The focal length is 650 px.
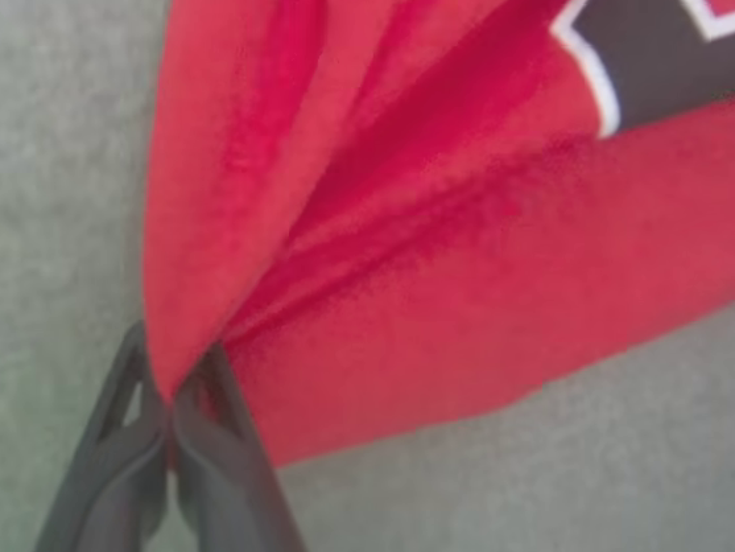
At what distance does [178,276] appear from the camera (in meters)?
0.097

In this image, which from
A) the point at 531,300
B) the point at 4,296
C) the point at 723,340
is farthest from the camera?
the point at 723,340

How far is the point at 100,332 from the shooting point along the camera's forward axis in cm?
10.4

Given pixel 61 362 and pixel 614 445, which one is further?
pixel 614 445

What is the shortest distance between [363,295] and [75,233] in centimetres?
5.1

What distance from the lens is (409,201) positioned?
0.373 ft

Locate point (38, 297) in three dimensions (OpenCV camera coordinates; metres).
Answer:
(-0.055, 0.004, 0.100)

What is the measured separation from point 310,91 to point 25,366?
0.066m

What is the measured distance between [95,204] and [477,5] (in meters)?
0.071

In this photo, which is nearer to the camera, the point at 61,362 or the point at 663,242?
the point at 61,362

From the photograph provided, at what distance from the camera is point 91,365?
0.339ft

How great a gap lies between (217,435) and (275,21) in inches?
2.76

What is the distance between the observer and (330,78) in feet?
0.347

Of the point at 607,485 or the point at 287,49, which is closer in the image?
the point at 287,49

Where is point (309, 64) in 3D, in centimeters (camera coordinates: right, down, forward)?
(-1.0, -3.5, 11.0)

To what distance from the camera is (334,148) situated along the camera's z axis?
0.104 m

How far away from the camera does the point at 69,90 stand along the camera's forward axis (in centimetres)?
10.3

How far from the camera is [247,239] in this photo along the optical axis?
0.100m

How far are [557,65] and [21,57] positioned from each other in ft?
0.295

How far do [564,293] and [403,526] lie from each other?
2.10 inches

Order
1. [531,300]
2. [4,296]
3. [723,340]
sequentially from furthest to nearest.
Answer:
[723,340], [531,300], [4,296]

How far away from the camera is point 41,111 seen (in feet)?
0.331

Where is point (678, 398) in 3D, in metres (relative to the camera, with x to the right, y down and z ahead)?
(0.062, 0.025, 0.152)
